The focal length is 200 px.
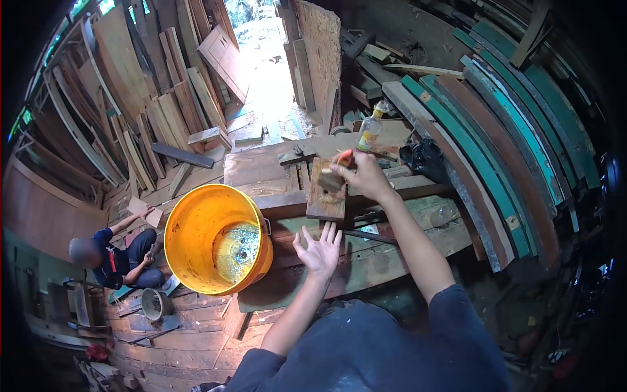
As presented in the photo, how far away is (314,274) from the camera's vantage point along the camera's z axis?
1.459ft

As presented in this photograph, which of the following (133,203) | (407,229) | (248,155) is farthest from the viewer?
(133,203)

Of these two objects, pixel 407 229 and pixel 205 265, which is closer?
pixel 407 229

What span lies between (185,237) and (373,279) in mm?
594

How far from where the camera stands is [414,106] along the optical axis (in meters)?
0.752

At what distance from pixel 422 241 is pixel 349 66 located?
1479 mm

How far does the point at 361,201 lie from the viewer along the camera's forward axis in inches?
27.28

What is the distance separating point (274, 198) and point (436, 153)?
1.874 ft

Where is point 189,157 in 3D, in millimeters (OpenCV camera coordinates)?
(-1199, -425, 1688)

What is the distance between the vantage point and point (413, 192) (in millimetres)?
635

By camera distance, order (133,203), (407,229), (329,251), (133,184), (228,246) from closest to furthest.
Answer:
1. (407,229)
2. (329,251)
3. (228,246)
4. (133,203)
5. (133,184)

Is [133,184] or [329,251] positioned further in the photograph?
[133,184]

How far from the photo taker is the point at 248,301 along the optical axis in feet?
1.891

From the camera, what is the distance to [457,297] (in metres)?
0.243

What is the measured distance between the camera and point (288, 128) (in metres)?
1.767

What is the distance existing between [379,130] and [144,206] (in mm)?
1687

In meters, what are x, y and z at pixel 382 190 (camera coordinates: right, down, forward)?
(0.131, -0.018, 0.352)

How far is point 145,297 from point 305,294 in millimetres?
1877

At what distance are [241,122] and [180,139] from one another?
666 millimetres

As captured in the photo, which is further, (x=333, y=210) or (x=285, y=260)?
(x=285, y=260)

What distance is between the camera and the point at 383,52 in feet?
4.095

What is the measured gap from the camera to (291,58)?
1.335 metres

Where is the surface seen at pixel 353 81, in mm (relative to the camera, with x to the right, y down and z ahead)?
(299, -834, 1211)
